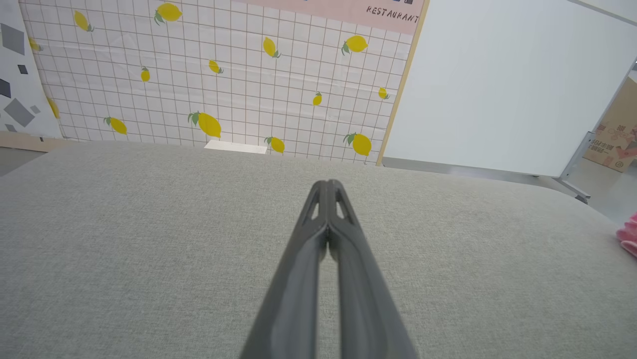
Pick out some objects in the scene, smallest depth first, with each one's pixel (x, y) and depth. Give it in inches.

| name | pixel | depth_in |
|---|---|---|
| lemon print backdrop | [321, 80] | 33.0 |
| white board | [213, 144] | 35.8 |
| white board | [516, 86] | 39.9 |

